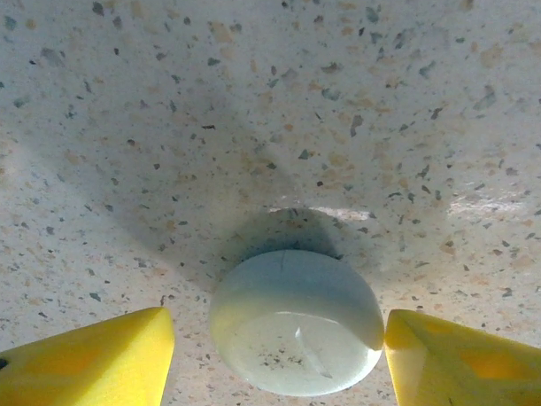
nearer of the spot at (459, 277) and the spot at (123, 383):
spot at (123, 383)
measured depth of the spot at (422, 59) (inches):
2.7
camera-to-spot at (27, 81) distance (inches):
3.3
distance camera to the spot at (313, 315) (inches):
3.3
